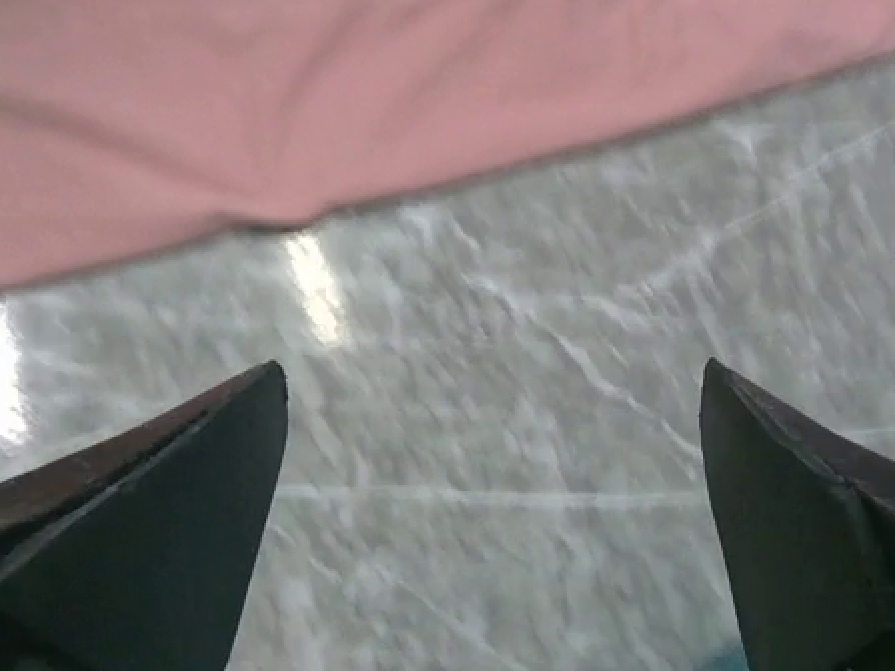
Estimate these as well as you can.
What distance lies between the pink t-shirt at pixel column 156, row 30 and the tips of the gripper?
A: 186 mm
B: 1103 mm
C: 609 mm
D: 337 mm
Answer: D
